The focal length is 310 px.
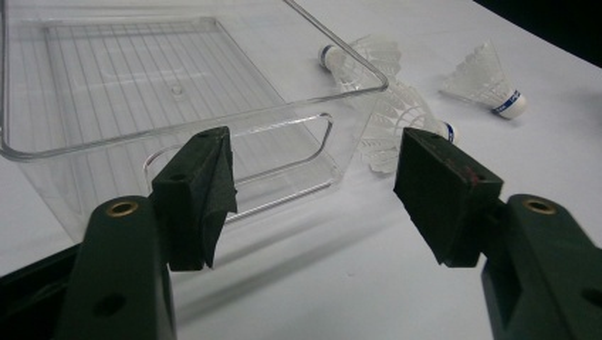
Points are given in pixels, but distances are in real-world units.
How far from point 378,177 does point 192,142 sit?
155 millimetres

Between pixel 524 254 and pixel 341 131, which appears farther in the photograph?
pixel 341 131

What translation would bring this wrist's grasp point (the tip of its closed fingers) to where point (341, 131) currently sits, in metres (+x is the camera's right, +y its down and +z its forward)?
(0.017, -0.016, 0.057)

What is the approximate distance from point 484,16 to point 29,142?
68.0cm

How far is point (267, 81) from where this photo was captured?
0.276m

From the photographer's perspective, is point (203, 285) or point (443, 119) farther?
point (443, 119)

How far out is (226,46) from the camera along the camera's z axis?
305 millimetres

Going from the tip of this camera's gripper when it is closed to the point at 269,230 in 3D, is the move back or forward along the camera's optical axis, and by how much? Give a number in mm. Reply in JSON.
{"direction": "forward", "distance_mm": 66}

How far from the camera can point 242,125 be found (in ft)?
0.405

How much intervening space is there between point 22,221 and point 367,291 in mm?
176

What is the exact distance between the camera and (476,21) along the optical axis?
1.730ft

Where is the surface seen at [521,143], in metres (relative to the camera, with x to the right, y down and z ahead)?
(0.210, -0.026, 0.292)

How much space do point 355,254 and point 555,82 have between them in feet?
1.381

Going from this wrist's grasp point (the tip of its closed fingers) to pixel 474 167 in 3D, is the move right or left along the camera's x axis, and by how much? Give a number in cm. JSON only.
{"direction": "right", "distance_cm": 4.2}

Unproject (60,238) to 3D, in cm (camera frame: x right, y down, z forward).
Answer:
(-11.7, 3.3, 14.8)

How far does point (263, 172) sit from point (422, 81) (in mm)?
229

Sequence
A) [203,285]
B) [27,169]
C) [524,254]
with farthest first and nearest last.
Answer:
[203,285]
[27,169]
[524,254]

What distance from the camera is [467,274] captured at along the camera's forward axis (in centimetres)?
18.1

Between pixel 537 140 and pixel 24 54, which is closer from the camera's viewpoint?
pixel 24 54

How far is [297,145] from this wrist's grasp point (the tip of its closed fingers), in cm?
12.0

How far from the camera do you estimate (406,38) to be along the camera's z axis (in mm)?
411

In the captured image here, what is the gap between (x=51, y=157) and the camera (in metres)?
0.088

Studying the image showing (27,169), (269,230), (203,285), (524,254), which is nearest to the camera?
(524,254)

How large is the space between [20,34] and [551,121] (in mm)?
513

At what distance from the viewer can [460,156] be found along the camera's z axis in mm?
89

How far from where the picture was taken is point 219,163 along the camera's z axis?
94 millimetres

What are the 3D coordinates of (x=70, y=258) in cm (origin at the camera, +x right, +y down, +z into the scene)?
(-5.0, 1.9, 6.6)
